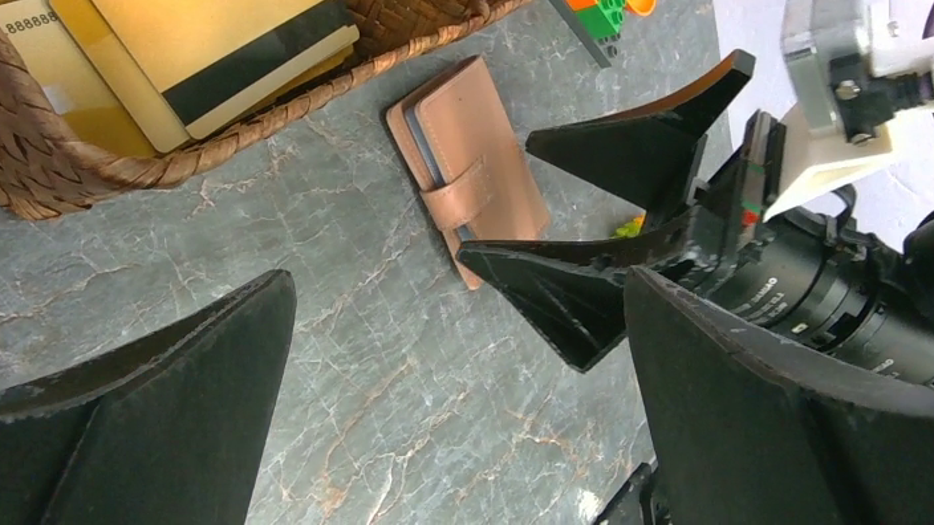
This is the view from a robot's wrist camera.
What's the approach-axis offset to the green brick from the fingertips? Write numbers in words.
Twenty-eight centimetres
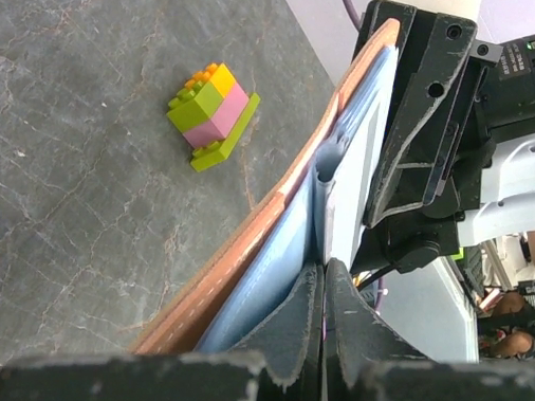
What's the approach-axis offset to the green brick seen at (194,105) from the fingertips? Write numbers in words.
Twenty centimetres
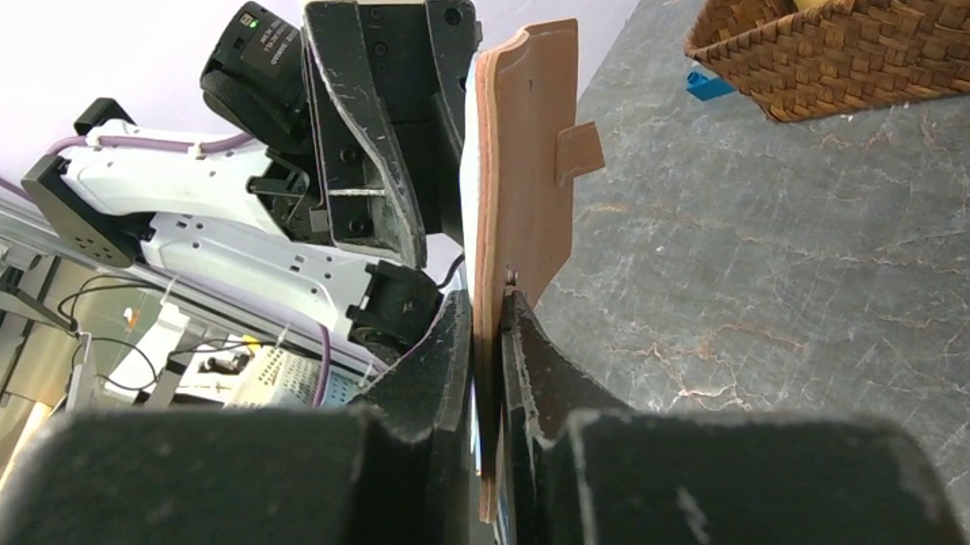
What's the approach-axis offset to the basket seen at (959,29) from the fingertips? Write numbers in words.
Thirteen centimetres
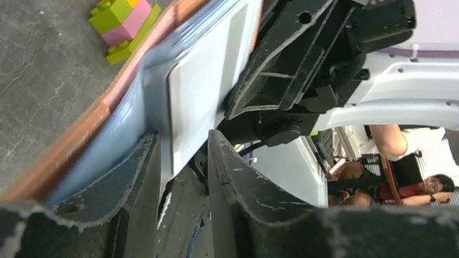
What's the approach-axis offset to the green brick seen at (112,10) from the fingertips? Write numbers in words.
Twenty centimetres
